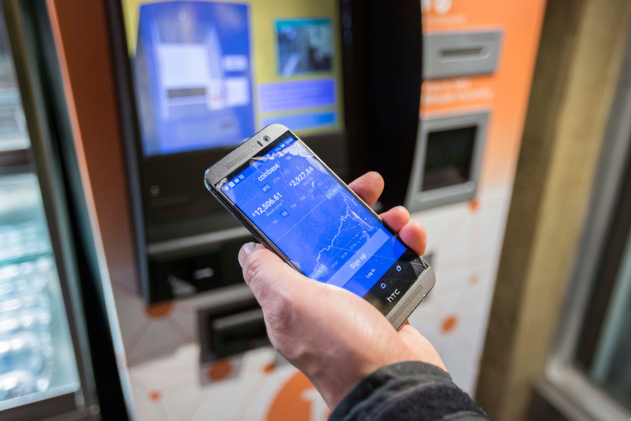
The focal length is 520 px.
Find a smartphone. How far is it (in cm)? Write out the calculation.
Pixel: (318, 223)
Edges: (231, 153), (420, 300)
Apparent size = √((420 - 231)² + (300 - 153)²) = 239 px
Physical size ≈ 14.0 cm
Distance from the camera = focal length · physical size / apparent size = 520 · 14.0 / 239 = 30.5 cm
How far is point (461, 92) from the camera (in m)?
0.416
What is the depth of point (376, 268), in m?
0.309
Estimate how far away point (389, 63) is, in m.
0.376
